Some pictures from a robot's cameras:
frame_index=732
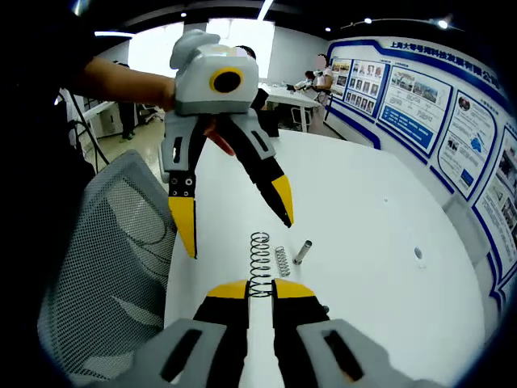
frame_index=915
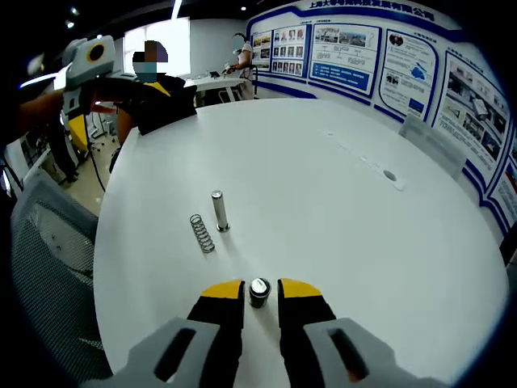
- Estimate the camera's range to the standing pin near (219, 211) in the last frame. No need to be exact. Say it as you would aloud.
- One hundred eighty-two millimetres
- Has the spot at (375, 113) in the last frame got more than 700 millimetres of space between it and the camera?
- Yes
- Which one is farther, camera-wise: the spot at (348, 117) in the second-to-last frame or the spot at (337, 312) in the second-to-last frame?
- The spot at (348, 117) in the second-to-last frame
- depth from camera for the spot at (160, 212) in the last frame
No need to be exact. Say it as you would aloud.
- Two hundred twenty-one millimetres
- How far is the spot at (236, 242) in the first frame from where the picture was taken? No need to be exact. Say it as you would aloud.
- Two hundred ninety-two millimetres
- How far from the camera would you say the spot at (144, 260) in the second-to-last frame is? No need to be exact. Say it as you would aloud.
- Two hundred twenty-seven millimetres
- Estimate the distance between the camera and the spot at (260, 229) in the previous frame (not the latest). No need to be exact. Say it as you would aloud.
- Three hundred twenty-two millimetres
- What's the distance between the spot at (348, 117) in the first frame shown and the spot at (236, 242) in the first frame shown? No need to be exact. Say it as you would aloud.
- Three thousand six hundred twenty-two millimetres
